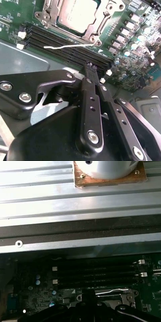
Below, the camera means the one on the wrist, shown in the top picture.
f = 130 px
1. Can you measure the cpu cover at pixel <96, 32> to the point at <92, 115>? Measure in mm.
140
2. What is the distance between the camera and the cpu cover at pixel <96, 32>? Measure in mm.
186
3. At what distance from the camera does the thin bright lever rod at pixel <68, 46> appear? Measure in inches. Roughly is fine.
8
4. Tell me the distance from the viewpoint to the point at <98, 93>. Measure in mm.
119
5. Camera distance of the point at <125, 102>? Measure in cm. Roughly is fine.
12
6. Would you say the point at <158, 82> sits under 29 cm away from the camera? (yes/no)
yes
